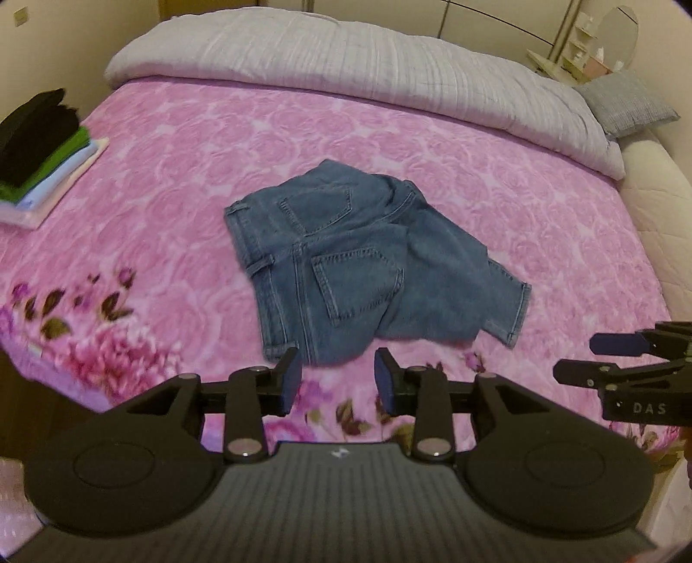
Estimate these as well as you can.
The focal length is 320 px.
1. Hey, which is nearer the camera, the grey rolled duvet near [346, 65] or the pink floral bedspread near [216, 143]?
pink floral bedspread
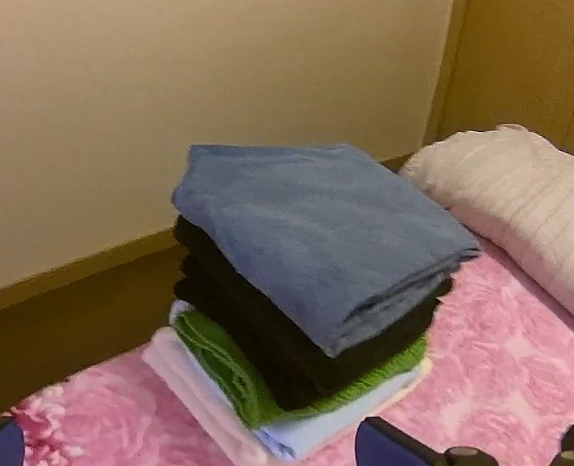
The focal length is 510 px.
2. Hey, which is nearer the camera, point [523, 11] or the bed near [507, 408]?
bed near [507, 408]
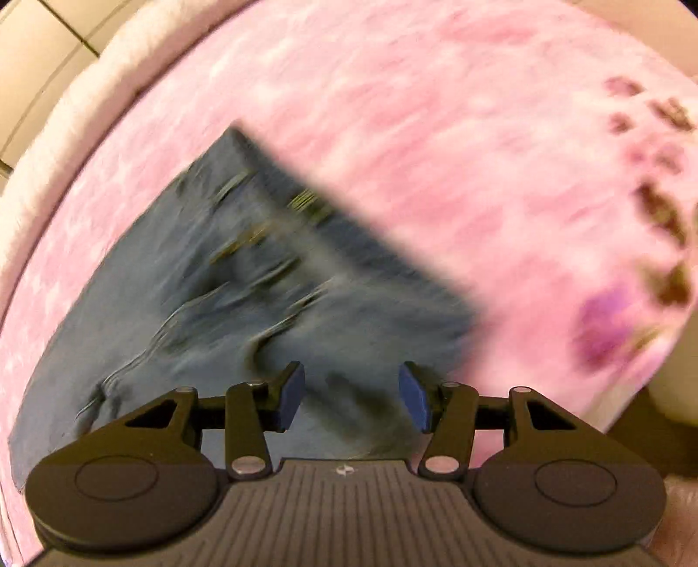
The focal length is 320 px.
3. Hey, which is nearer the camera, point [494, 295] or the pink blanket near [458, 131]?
point [494, 295]
